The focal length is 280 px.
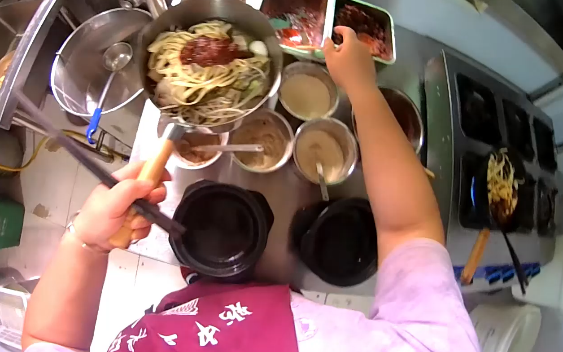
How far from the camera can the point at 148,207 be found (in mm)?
257

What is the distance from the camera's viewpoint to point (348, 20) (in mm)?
607

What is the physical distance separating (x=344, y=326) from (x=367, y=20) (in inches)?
27.18

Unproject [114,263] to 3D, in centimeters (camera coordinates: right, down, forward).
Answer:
(-90.1, 51.2, 127.5)

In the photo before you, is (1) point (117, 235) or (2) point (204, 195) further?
(2) point (204, 195)

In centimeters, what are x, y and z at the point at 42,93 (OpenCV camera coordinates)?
(-85.1, -28.5, 68.3)

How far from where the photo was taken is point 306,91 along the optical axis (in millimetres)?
618

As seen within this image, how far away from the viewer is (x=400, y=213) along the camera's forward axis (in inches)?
13.17

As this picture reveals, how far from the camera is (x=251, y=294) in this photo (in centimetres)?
29.8

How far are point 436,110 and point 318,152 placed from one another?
369 millimetres

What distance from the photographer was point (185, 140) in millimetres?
582

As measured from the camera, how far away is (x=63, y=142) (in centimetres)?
22.8

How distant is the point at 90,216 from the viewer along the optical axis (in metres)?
0.23

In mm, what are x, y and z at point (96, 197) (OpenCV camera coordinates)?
(-182, 26, 230)

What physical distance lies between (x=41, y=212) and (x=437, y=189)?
6.491 feet

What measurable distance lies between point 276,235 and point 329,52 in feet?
1.64

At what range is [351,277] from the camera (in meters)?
0.60

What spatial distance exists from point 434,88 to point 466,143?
7.73 inches

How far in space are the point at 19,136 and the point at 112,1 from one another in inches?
43.24
